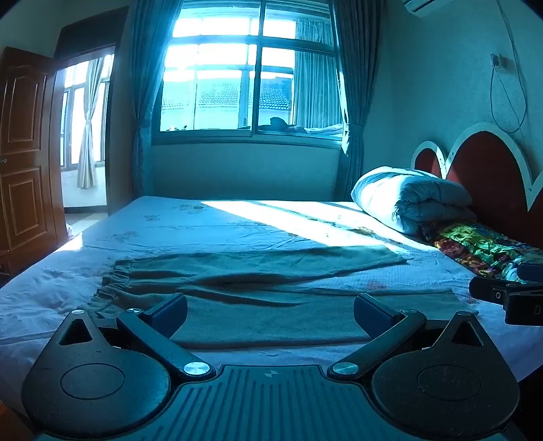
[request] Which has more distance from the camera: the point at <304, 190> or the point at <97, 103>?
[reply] The point at <97, 103>
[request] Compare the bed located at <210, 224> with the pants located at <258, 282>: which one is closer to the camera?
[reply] The pants
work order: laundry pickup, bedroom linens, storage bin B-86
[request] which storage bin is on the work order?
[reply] B-86
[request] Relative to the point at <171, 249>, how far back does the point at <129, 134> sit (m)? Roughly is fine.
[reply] About 0.9 m
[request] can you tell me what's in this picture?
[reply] a black gripper faces a bed in a sunny bedroom, with grey-green pants spread out on the sheet, a bundled light blue quilt near the headboard, and a tall window behind.
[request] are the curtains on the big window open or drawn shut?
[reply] open
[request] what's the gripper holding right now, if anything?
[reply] nothing
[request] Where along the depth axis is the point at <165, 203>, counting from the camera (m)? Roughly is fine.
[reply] About 1.4 m
